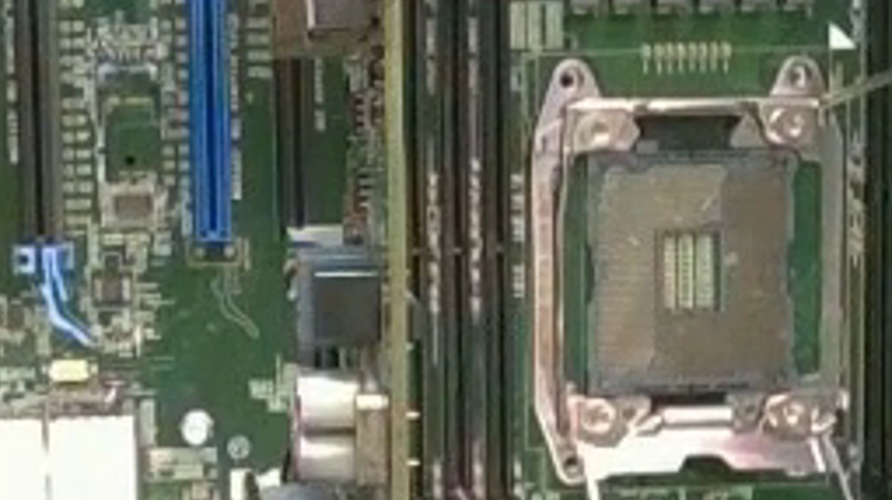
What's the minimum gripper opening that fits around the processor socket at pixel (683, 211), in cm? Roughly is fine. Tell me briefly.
The real width of the processor socket at pixel (683, 211) is roughly 8 cm.
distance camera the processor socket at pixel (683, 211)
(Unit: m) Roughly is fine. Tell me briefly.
The processor socket at pixel (683, 211) has a depth from the camera of 0.33 m.
